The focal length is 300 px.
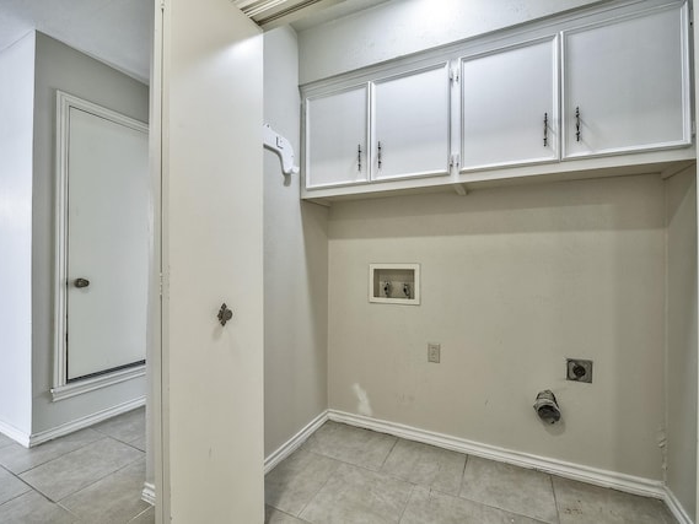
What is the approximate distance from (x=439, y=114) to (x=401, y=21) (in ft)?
1.98

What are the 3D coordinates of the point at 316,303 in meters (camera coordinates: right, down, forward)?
(-0.22, 0.30, 2.13)

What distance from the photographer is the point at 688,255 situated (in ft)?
4.00

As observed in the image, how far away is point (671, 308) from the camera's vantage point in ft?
4.42

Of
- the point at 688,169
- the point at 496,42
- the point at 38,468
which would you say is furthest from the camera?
the point at 38,468

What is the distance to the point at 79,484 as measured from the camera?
1614 mm

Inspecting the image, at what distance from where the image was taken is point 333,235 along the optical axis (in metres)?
2.24

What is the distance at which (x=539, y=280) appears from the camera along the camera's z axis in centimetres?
163

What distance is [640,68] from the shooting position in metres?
1.22

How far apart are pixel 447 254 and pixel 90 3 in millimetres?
2494

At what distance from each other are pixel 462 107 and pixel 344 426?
7.12 ft

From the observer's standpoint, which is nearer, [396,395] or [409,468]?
[409,468]

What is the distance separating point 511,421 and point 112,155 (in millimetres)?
3248

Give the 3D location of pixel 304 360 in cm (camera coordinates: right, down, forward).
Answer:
(-29, 65, 200)

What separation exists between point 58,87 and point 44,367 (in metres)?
1.80

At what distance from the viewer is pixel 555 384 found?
1595 millimetres

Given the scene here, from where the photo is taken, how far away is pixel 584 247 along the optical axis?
1.54 meters

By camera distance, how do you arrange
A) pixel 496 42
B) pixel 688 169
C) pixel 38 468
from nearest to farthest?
pixel 688 169, pixel 496 42, pixel 38 468

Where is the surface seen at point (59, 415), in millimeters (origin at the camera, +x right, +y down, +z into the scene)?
(-1875, 1001, 2065)

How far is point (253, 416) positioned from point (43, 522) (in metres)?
1.10

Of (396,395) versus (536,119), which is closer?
(536,119)

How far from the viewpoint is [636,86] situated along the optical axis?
123cm

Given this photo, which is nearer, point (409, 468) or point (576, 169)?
point (576, 169)
